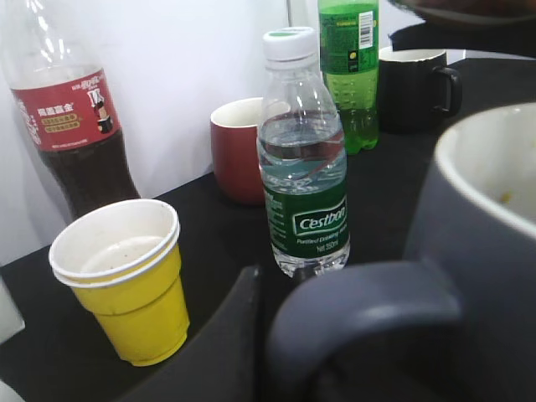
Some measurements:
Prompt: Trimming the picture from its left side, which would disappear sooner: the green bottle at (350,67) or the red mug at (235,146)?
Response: the red mug

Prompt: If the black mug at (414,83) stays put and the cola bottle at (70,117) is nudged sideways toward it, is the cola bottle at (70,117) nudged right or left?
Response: right

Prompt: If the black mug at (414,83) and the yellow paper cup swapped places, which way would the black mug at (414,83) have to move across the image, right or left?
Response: left

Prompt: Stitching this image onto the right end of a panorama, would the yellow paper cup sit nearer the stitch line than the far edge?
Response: yes

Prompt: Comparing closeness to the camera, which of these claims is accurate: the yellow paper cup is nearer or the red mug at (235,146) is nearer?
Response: the yellow paper cup is nearer

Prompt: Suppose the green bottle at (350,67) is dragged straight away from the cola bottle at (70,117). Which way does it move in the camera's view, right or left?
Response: right

